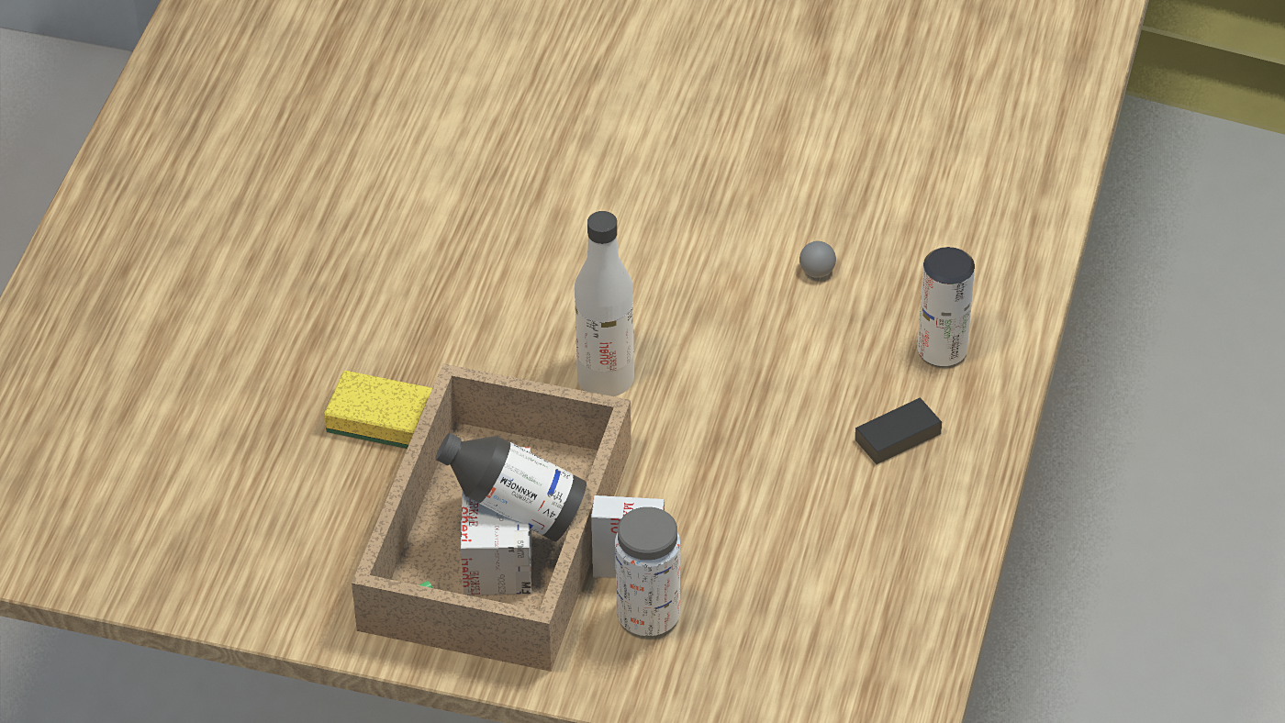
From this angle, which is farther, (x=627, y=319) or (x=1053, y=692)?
(x=1053, y=692)

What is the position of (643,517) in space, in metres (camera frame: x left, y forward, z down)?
(-0.001, 3.395, 0.150)

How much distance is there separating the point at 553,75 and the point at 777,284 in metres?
0.416

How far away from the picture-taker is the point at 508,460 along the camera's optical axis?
11.294 ft

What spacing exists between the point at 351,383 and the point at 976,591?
68.6 centimetres

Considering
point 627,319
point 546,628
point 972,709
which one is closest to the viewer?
point 546,628

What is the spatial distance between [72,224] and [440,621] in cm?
73.3

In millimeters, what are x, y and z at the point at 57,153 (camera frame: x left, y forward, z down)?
(846, 5078, -301)

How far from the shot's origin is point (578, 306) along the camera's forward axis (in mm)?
3600

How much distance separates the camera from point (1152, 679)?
14.491 feet

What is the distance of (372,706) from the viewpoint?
4398mm

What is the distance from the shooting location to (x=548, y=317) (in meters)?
3.760

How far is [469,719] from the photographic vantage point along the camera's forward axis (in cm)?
438.2

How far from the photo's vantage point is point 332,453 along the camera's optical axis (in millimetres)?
3630

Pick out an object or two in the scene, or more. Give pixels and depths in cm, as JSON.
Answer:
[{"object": "can", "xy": [945, 306], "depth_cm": 363.4}, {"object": "jar", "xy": [647, 572], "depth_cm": 338.4}]

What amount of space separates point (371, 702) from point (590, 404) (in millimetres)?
954

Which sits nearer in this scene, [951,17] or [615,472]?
[615,472]

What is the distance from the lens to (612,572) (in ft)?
11.513
